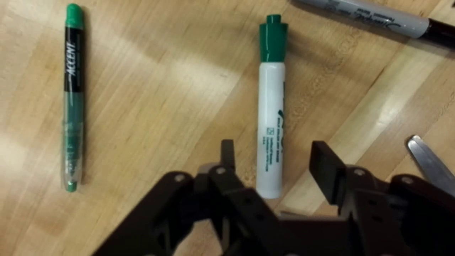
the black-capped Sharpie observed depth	16.4 centimetres
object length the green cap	2.8 centimetres
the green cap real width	1.7 centimetres
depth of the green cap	16.4 centimetres
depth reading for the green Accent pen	18.6 centimetres
